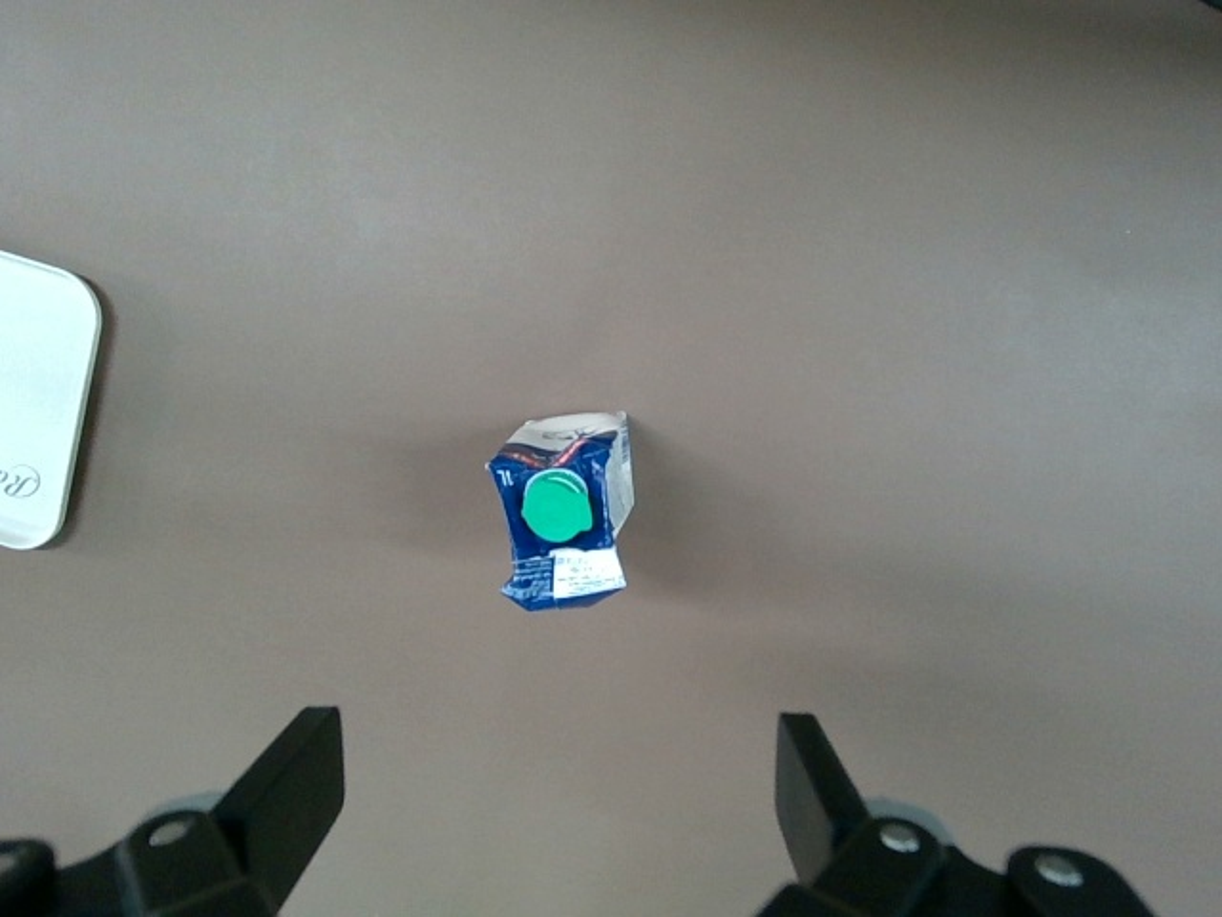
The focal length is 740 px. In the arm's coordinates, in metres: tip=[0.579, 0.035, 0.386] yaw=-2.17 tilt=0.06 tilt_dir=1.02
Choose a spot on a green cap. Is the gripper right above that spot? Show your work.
Green cap: pixel (558, 514)
Where the gripper would land: (613, 539)
Gap right in the image ≈ -0.026 m
Gap up in the image ≈ 0.013 m
Image right, in the arm's axes = (cos(yaw), sin(yaw)) = (cos(-2.17), sin(-2.17)) = (-0.564, -0.826)
Image up, in the arm's axes = (-sin(yaw), cos(yaw)) = (0.826, -0.564)
Move = gap right · image right + gap up · image up = -0.026 · (-0.564, -0.826) + 0.013 · (0.826, -0.564) = (0.025, 0.014) m
Target = tip + move = (0.579, 0.035) + (0.025, 0.014) = (0.604, 0.049) m
Length of the move = √(0.025² + 0.014²) = 0.029 m
Lined up (within 0.02 m)? 0.029 ≥ 0.02, so no
